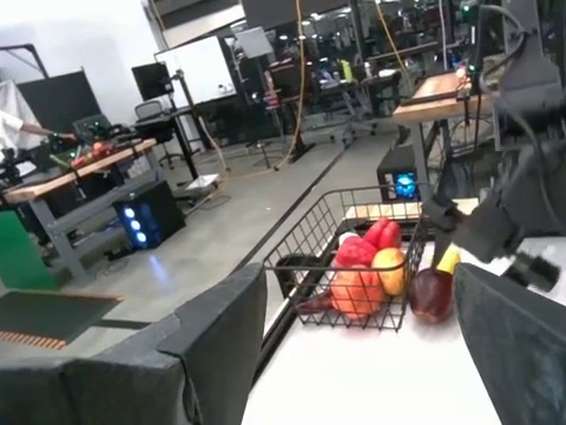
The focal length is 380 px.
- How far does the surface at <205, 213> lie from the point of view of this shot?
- 3.75 m
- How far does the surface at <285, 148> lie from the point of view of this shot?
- 4.93 m
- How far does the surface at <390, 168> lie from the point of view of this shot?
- 2.15 m
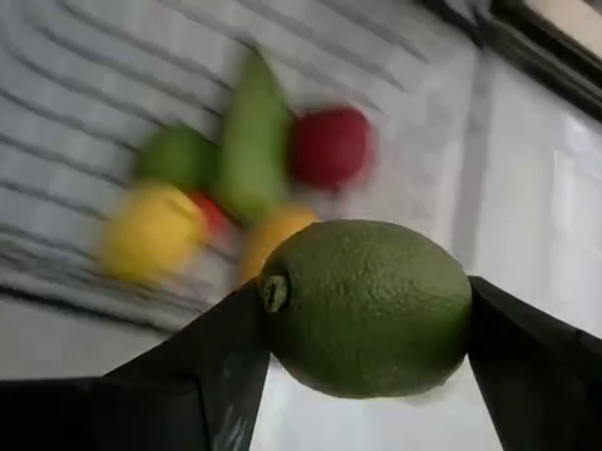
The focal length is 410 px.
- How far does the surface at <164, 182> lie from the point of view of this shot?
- 0.25 m
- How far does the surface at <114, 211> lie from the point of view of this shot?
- 0.26 m
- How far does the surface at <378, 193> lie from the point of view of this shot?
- 0.34 m
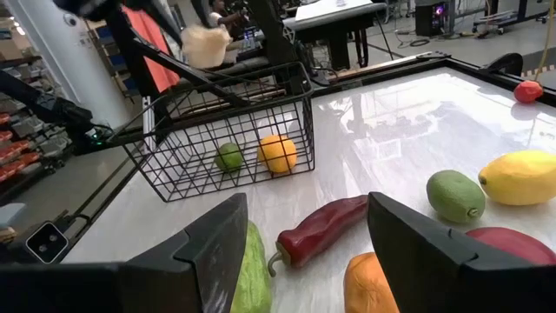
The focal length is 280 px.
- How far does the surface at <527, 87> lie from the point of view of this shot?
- 0.42 m
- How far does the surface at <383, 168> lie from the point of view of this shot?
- 0.38 m
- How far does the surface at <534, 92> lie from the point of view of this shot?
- 0.42 m
